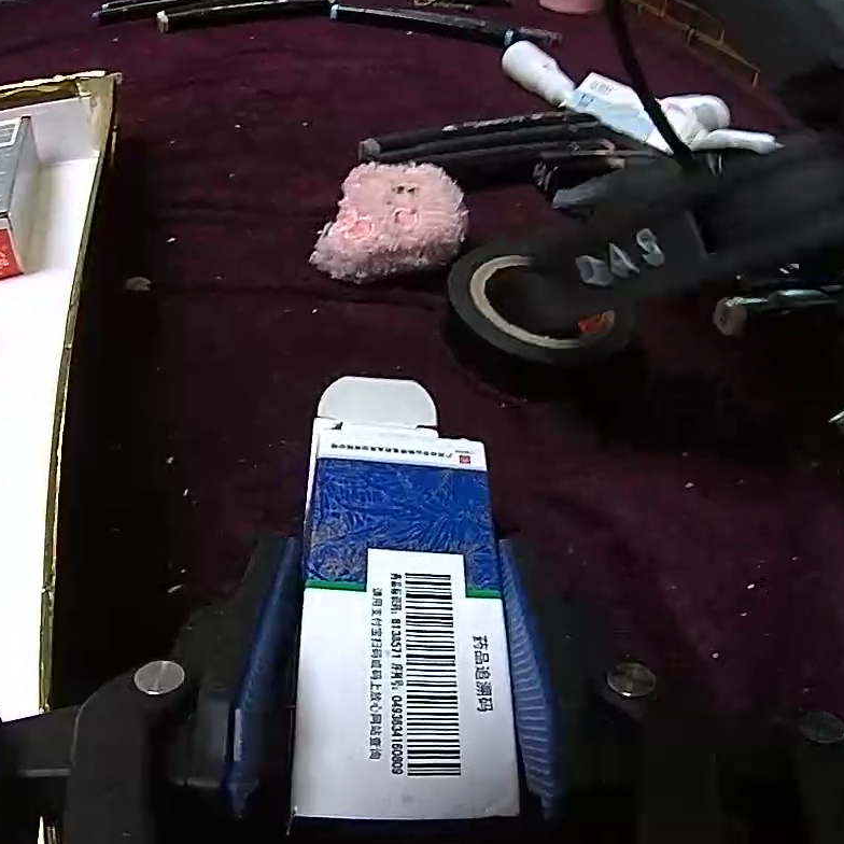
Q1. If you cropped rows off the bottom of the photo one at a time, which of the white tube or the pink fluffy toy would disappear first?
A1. the pink fluffy toy

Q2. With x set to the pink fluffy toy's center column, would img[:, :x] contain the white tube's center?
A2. no

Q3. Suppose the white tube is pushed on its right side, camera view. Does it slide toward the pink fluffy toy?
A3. yes

